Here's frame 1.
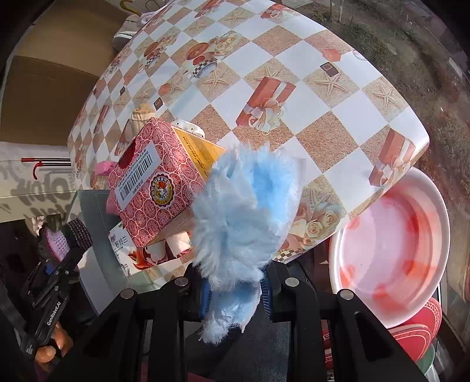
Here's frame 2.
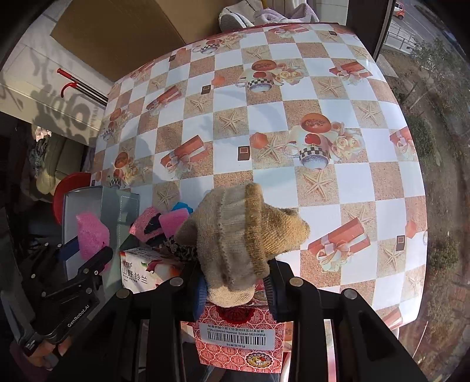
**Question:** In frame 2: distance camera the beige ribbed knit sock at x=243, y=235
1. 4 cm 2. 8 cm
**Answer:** 2.

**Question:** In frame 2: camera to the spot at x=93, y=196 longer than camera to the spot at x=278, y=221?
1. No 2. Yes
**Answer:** 2.

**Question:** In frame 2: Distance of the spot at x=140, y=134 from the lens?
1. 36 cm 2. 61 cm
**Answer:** 1.

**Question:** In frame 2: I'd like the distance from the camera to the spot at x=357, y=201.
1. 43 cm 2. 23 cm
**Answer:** 2.

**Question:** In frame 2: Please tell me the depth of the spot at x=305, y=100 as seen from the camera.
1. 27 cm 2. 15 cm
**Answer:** 1.

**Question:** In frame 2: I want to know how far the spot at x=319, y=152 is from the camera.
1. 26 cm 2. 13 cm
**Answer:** 1.

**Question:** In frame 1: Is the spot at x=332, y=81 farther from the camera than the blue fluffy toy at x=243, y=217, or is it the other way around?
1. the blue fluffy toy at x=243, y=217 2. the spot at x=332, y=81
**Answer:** 2.

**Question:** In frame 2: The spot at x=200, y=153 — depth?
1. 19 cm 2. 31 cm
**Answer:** 2.

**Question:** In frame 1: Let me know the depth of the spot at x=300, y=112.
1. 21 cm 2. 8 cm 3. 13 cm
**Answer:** 1.

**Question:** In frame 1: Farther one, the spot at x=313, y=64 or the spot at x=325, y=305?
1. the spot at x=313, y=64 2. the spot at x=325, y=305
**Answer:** 1.

